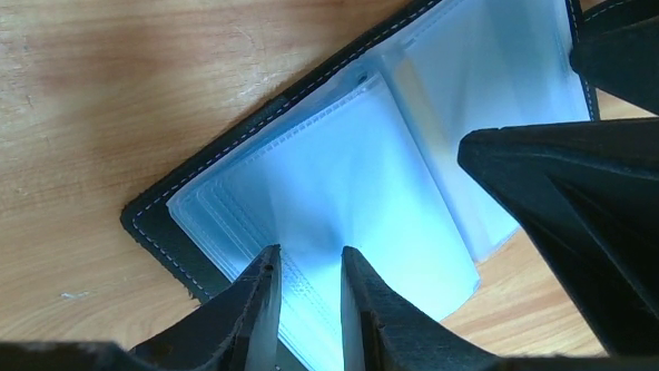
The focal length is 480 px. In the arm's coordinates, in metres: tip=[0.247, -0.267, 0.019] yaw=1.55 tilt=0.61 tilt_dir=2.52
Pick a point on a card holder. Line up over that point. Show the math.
Card holder: at (149, 222)
Going straight down, the gripper lands at: (306, 251)
Offset right in the image ≈ -0.045 m
Offset up in the image ≈ 0.015 m
Image right, in the arm's axes = (cos(yaw), sin(yaw)) = (cos(1.55), sin(1.55)) = (0.021, 1.000)
Image up, in the arm's axes = (-sin(yaw), cos(yaw)) = (-1.000, 0.021)
Move = offset right · image right + offset up · image up = -0.045 · (0.021, 1.000) + 0.015 · (-1.000, 0.021) = (-0.016, -0.045) m
New position = tip + move = (0.247, -0.267) + (-0.016, -0.045) = (0.231, -0.312) m
Distance to move = √((-0.016)² + (-0.045)²) = 0.048 m
Already lined up (within 0.02 m)? 0.048 ≥ 0.02, so no
